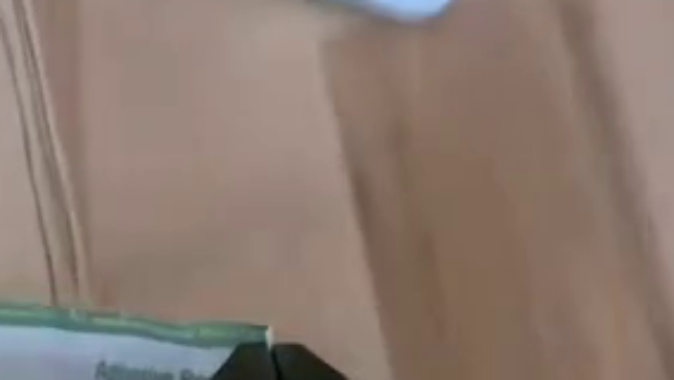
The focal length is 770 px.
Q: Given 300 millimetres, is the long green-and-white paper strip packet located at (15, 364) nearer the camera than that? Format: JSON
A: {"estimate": true}
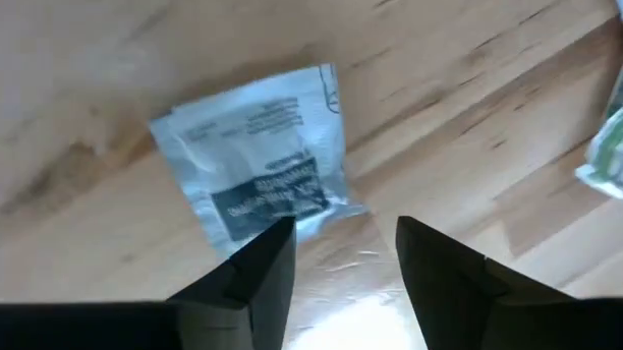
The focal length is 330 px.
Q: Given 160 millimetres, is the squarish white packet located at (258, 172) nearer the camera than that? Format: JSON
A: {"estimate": true}
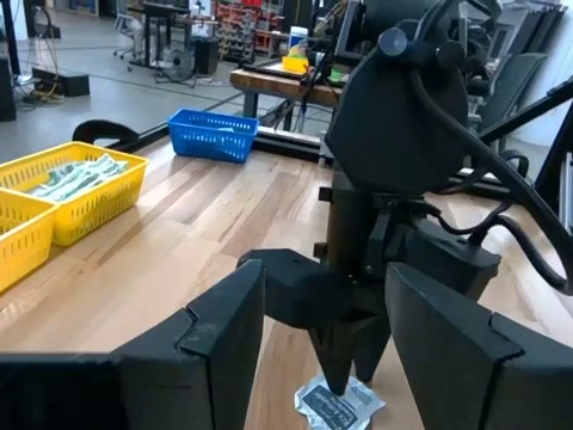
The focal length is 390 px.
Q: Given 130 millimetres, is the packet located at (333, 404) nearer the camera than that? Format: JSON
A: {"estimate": false}
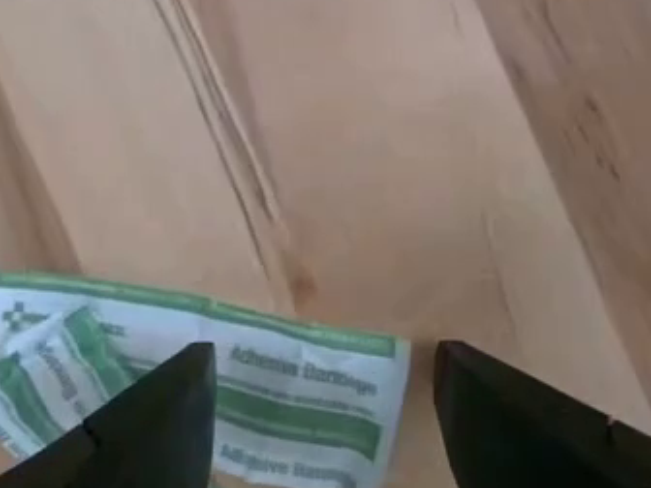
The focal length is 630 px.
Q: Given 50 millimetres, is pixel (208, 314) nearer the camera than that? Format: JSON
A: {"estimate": false}
